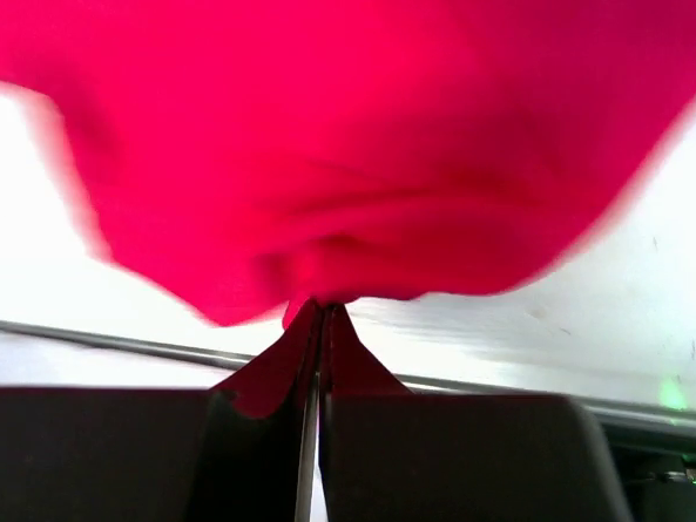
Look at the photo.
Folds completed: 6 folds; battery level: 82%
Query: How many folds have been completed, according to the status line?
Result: 6 folds have been completed.
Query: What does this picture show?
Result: A dark two-fingered gripper is pinching a piece of bright red fabric above a pale surface.
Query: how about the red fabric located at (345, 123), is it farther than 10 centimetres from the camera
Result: yes
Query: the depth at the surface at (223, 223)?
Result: 18 centimetres
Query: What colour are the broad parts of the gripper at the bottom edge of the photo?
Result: They are black.
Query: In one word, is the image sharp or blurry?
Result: Blurry
